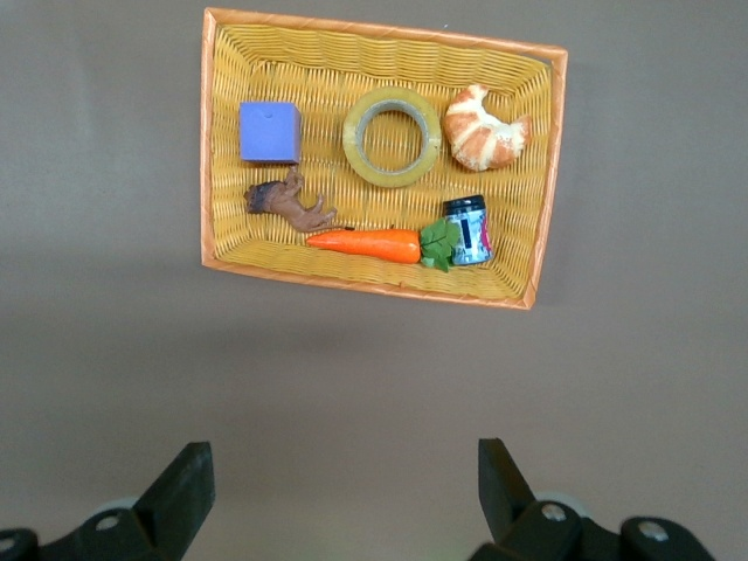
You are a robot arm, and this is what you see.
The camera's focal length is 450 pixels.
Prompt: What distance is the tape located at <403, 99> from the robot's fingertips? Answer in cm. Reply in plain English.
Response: The distance separating the tape located at <403, 99> from the fingertips is 42.8 cm.

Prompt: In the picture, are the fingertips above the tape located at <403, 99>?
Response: No.

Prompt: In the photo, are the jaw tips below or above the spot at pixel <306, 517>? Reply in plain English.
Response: The jaw tips appear above the spot at pixel <306, 517> in the photo.

